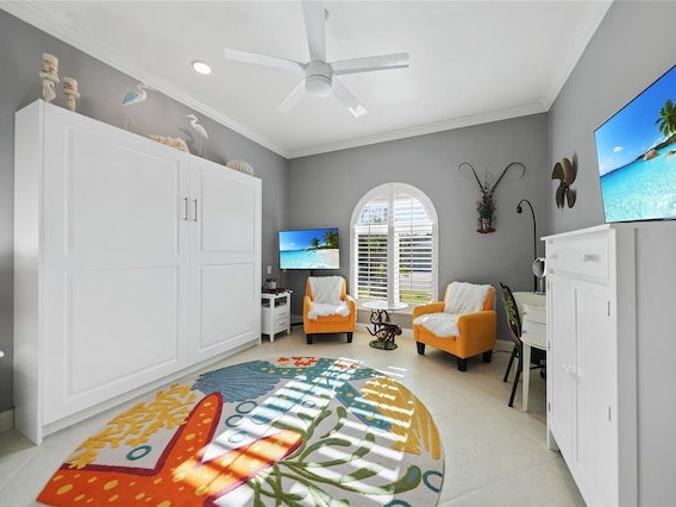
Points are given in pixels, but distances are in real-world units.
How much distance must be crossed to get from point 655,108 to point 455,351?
2.29m

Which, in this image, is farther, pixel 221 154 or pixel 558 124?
pixel 221 154

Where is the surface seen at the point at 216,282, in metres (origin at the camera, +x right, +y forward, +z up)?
(-1.30, 3.04, -0.31)

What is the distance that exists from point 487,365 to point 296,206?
3.56 meters

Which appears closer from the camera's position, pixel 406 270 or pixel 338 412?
pixel 338 412

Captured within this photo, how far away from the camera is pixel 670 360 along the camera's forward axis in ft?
2.85

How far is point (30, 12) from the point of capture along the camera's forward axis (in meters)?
1.96

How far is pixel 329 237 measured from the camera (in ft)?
14.2

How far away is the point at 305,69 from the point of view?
2.05 meters

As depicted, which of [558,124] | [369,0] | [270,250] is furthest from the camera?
[270,250]

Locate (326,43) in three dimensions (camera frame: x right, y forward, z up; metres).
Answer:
(-0.09, 2.32, 1.71)

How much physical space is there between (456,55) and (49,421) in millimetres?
4039

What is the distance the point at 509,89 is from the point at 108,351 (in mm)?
4357

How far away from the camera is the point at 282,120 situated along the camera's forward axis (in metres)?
3.69

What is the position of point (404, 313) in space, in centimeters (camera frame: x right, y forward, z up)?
(95, 406, -86)

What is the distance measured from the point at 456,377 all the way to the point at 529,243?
1.83m

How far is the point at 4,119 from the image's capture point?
6.19 ft

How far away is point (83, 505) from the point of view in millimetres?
1330

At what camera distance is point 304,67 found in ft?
6.73

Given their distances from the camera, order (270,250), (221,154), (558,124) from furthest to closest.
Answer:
(270,250)
(221,154)
(558,124)

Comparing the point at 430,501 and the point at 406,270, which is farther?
the point at 406,270

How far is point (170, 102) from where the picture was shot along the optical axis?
297cm

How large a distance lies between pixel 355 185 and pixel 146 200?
281 cm
